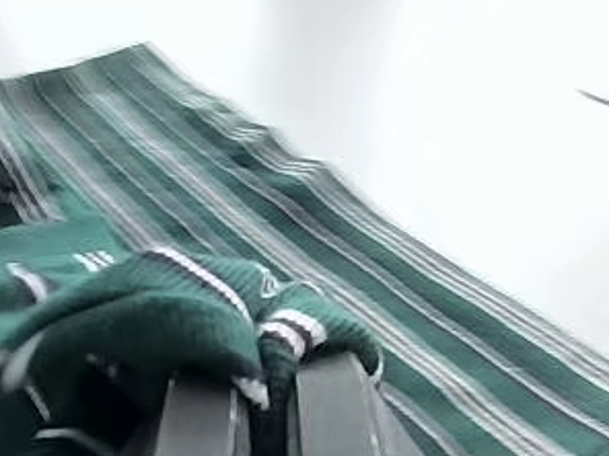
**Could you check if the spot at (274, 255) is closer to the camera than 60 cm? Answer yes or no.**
Yes.

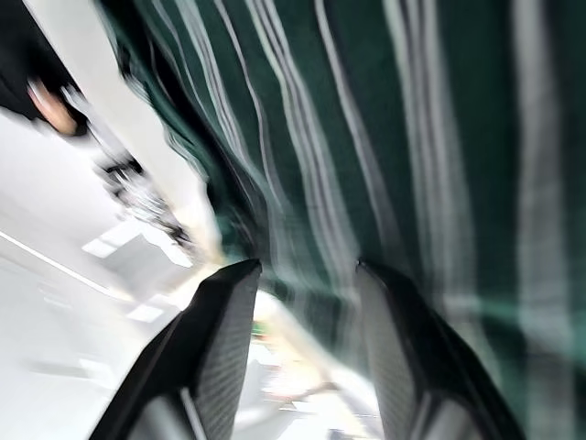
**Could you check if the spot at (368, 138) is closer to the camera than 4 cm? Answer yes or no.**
No.

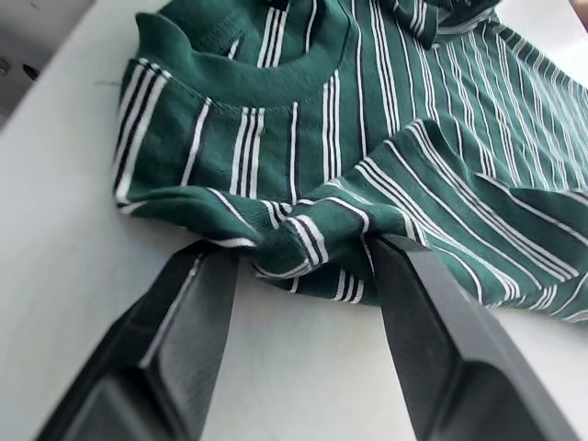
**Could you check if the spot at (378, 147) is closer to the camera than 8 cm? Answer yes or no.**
No.

